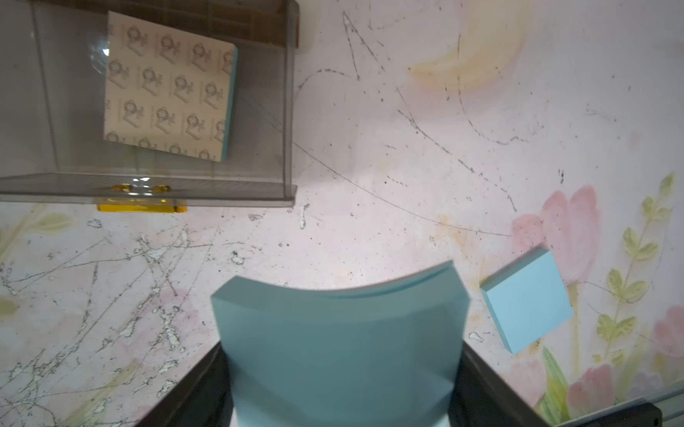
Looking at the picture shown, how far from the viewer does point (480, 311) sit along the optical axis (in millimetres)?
272

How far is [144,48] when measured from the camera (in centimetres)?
16.4

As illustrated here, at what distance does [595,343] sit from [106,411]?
1.642 ft

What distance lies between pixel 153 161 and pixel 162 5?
10.5 centimetres

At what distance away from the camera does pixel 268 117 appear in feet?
0.69

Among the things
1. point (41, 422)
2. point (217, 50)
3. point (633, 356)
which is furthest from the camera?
point (633, 356)

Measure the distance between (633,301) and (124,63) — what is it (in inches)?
20.75

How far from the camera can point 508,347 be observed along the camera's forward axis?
0.896ft

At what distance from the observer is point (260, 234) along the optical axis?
0.23m

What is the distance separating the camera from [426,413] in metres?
0.09

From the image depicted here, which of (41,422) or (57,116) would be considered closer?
(57,116)

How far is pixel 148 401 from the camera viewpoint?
234mm

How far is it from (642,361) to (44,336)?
24.16 inches

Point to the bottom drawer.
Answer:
(287,101)

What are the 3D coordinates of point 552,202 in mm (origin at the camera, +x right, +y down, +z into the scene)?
(213, -10, 264)

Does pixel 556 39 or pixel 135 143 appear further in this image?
pixel 556 39

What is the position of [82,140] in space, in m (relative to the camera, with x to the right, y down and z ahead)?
(-0.196, -0.052, 0.192)

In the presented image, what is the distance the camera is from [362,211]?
0.23 metres
